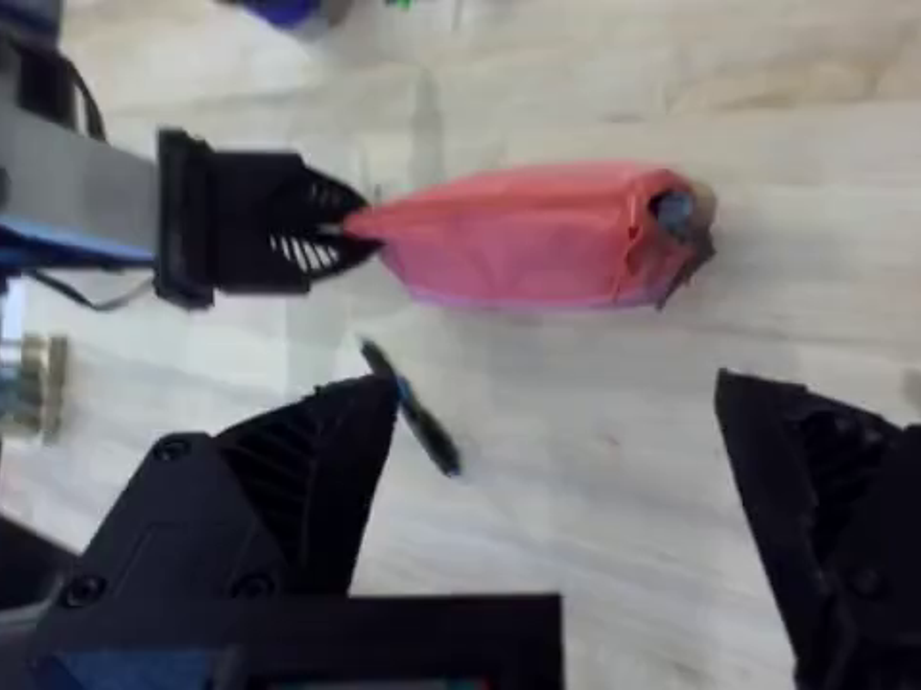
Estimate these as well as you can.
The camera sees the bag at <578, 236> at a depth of 0.39 m.
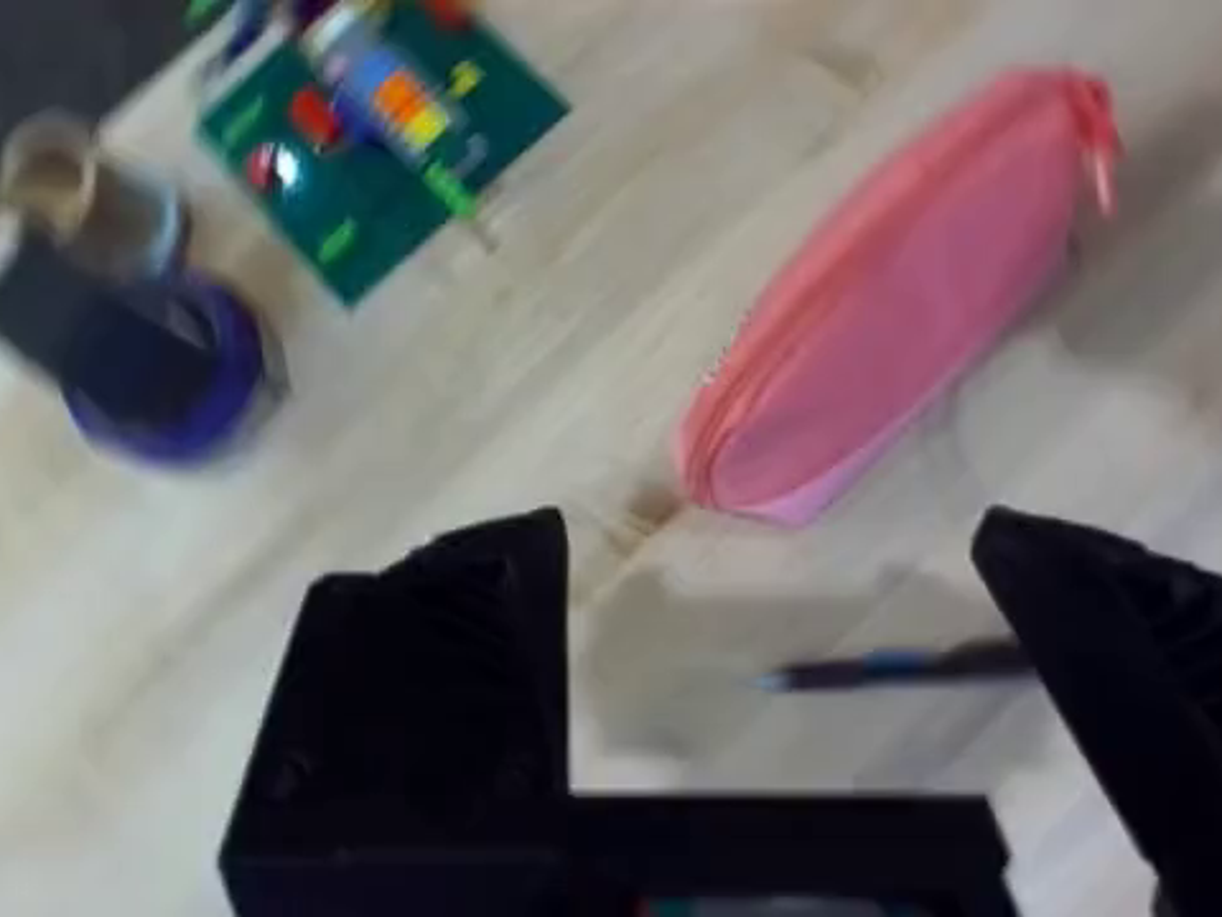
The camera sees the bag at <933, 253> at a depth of 0.37 m.
